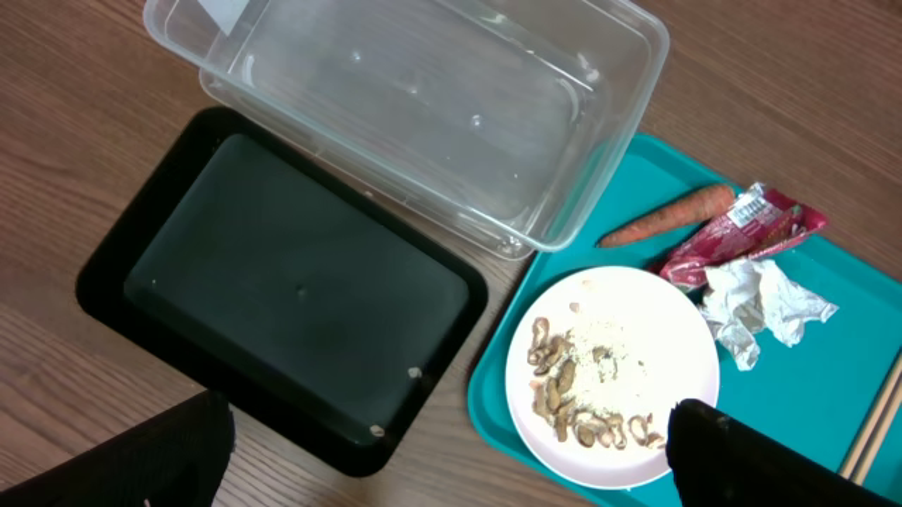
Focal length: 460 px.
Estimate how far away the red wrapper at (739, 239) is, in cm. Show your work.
Actual size ≈ 12.3 cm
Edge pixels: (675, 283), (795, 201)
Size in the image = sqrt((795 - 675)^2 + (283 - 201)^2) = 145 px
Distance from the camera = focal length * actual size / size in the image = 460 * 12.3 / 145 = 39.0 cm
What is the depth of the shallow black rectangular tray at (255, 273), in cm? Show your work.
Actual size ≈ 27.8 cm
Edge pixels: (137, 197), (433, 386)
Size in the image = sqrt((433 - 137)^2 + (386 - 197)^2) = 351 px
Distance from the camera = focal length * actual size / size in the image = 460 * 27.8 / 351 = 36.4 cm
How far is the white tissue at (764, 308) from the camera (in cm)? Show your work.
Actual size ≈ 9.0 cm
Edge pixels: (729, 263), (793, 345)
Size in the image = sqrt((793 - 729)^2 + (345 - 263)^2) = 104 px
Distance from the camera = focal length * actual size / size in the image = 460 * 9.0 / 104 = 39.8 cm
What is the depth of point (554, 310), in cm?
39.8
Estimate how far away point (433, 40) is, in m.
0.40
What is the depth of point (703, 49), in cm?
43.3
